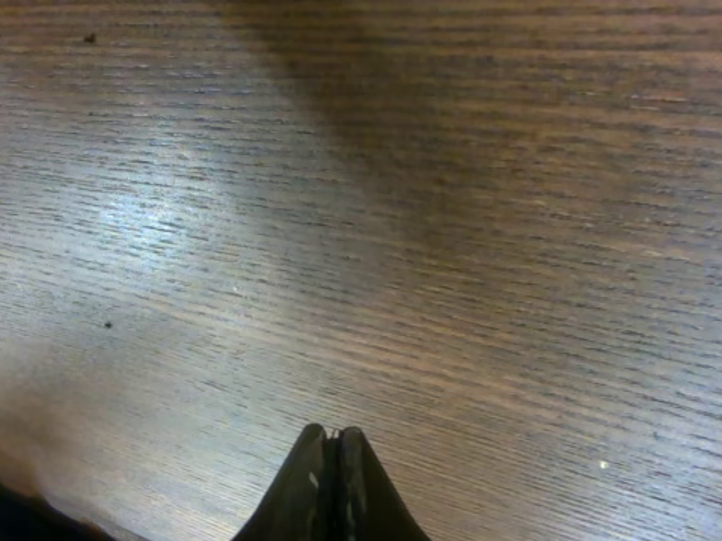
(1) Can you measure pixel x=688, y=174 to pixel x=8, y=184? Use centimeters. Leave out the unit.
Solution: 16.8
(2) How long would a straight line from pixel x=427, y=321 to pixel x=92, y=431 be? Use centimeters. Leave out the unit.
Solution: 15.3
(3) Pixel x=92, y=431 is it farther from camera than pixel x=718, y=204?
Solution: Yes
